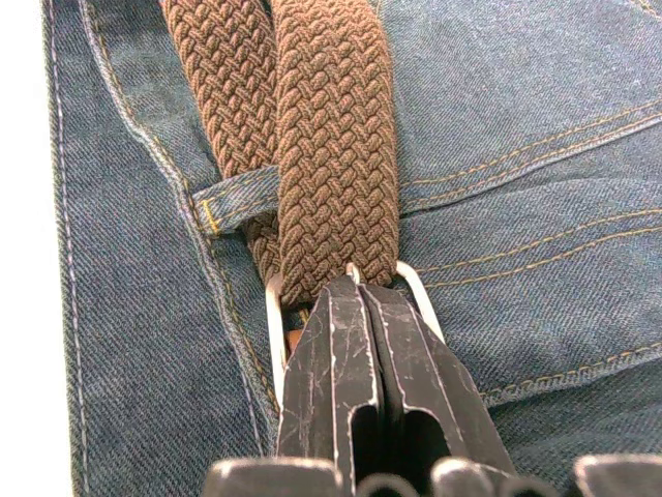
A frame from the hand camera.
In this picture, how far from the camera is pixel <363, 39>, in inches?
Pixel <363, 39> has a depth from the camera of 4.0 inches.
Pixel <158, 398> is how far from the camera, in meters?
Pixel <158, 398> is at a depth of 0.090 meters.
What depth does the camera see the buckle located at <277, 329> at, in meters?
The estimated depth of the buckle located at <277, 329> from the camera is 0.093 meters.
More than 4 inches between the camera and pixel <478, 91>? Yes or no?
Yes.
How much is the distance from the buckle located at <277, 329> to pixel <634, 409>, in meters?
The vector from the buckle located at <277, 329> to pixel <634, 409> has a length of 0.084 meters.
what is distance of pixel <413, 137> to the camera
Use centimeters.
Pixel <413, 137> is at a depth of 12.5 centimeters.
